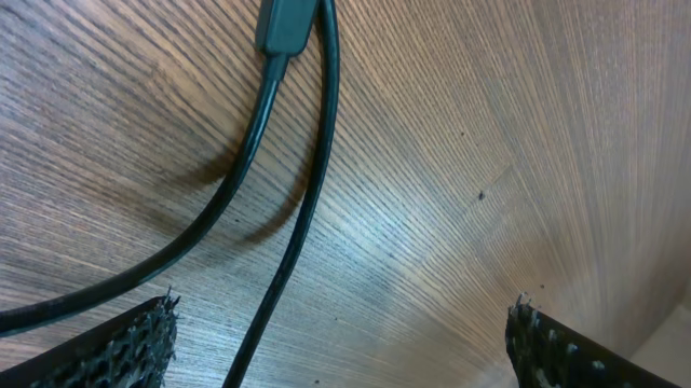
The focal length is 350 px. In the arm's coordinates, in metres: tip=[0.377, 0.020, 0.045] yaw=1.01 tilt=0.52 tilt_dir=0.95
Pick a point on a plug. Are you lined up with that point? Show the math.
Plug: pixel (285, 26)
Going straight down, the gripper lands at: (270, 218)
Error right in the image ≈ 0.009 m
Error up in the image ≈ 0.071 m
Image right, in the arm's axes = (cos(yaw), sin(yaw)) = (cos(1.01), sin(1.01)) = (0.532, 0.847)
Image up, in the arm's axes = (-sin(yaw), cos(yaw)) = (-0.847, 0.532)
Move = error right × image right + error up × image up = 0.009 × (0.532, 0.847) + 0.071 × (-0.847, 0.532) = (-0.055, 0.045) m
New position = tip + move = (0.377, 0.020) + (-0.055, 0.045) = (0.322, 0.065) m
Length of the move = √((-0.055)² + 0.045²) = 0.071 m
Lined up (within 0.02 m)? 0.071 ≥ 0.02, so no
